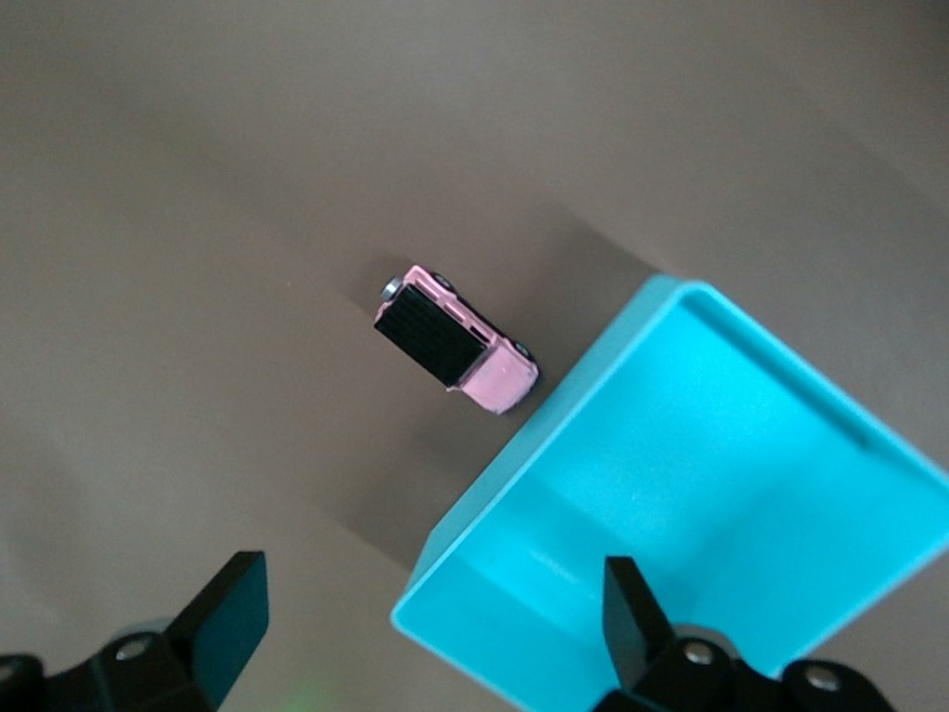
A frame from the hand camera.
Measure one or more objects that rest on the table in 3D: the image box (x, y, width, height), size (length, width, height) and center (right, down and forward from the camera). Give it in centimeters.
pink toy car: [375, 266, 165, 148], [12.6, 5.3, 4.3], [-1.1, -1.3, 42.4] cm

